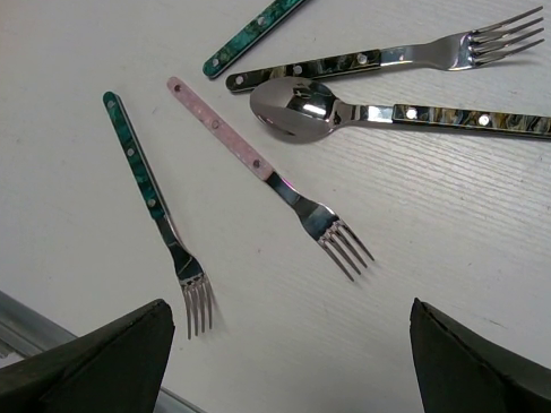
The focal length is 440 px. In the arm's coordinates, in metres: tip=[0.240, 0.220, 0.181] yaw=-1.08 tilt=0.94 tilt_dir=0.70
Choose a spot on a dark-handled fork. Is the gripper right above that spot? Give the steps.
Dark-handled fork: pixel (475, 48)
Spot straight below the gripper: (368, 291)
Offset right in the picture ≈ 0.072 m
Offset up in the picture ≈ 0.161 m
Picture right, in the arm's axes = (cos(yaw), sin(yaw)) = (cos(-1.08), sin(-1.08)) = (0.471, -0.882)
Picture up, in the arm's axes = (-sin(yaw), cos(yaw)) = (0.882, 0.471)
Move = offset right * picture right + offset up * picture up = 0.072 * (0.471, -0.882) + 0.161 * (0.882, 0.471) = (0.176, 0.012) m
Goal = tip + move = (0.240, 0.220) + (0.176, 0.012) = (0.416, 0.232) m
Length of the move = sqrt(0.176^2 + 0.012^2) = 0.176 m
Lined up (within 0.02 m)? 0.176 >= 0.02, so no
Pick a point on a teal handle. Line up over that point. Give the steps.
Teal handle: pixel (111, 101)
Spot straight below the gripper: (368, 291)
Offset right in the picture ≈ -0.207 m
Offset up in the picture ≈ 0.152 m
Picture right, in the arm's axes = (cos(yaw), sin(yaw)) = (cos(-1.08), sin(-1.08)) = (0.471, -0.882)
Picture up, in the arm's axes = (-sin(yaw), cos(yaw)) = (0.882, 0.471)
Move = offset right * picture right + offset up * picture up = -0.207 * (0.471, -0.882) + 0.152 * (0.882, 0.471) = (0.037, 0.254) m
Goal = tip + move = (0.240, 0.220) + (0.037, 0.254) = (0.277, 0.474) m
Length of the move = sqrt(0.037^2 + 0.254^2) = 0.257 m
Lined up to begin with (within 0.02 m)? 0.257 >= 0.02, so no
